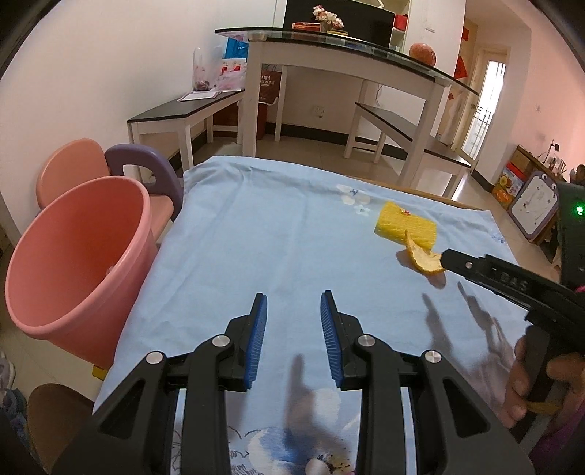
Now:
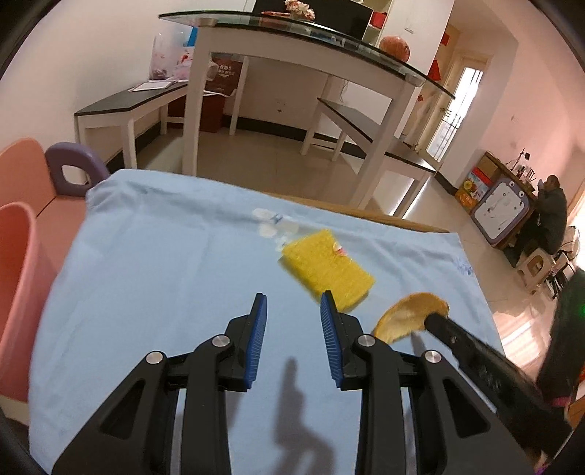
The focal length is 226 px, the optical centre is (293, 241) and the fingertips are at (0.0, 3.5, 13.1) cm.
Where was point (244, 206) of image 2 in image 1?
[328, 182]
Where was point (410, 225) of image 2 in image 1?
[451, 202]
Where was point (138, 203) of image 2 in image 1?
[241, 178]
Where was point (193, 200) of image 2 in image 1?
[288, 177]
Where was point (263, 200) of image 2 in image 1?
[340, 179]
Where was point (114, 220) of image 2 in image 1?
[222, 191]
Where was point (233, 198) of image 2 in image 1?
[318, 176]
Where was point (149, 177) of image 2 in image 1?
[246, 160]
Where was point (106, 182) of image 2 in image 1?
[204, 164]
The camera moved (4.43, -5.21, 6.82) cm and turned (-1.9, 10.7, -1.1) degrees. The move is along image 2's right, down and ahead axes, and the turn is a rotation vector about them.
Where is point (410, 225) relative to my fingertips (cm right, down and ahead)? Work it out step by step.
In image 1: (451, 202)
Lens distortion: too large to triangulate
Estimated depth ~ 30.7 cm
Right of the camera ~ 17.6 cm
Down from the camera ~ -2.4 cm
From the fingertips = (right, down, depth) - fingertips = (17.6, -2.4, 30.7) - (0.0, 3.5, 13.1) = (17.6, -5.9, 17.6) cm
Would the fingertips close on that exact spot? no
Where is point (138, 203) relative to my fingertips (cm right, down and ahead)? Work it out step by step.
In image 1: (241, 178)
Lens distortion: too large to triangulate
Estimated depth ~ 18.9 cm
Right of the camera ~ -15.9 cm
Down from the camera ~ -3.9 cm
From the fingertips = (right, down, depth) - fingertips = (-15.9, -3.9, 18.9) - (0.0, 3.5, 13.1) = (-15.9, -7.4, 5.8) cm
Would the fingertips close on that exact spot? no
